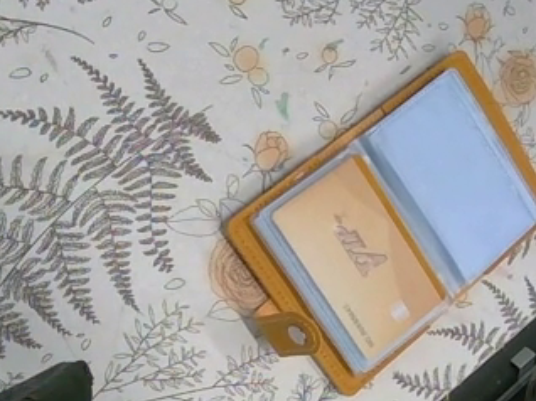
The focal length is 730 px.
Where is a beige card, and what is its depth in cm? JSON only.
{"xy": [343, 229], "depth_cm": 34.3}
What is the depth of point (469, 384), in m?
0.387
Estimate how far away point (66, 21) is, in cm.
30.6
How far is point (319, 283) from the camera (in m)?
0.339
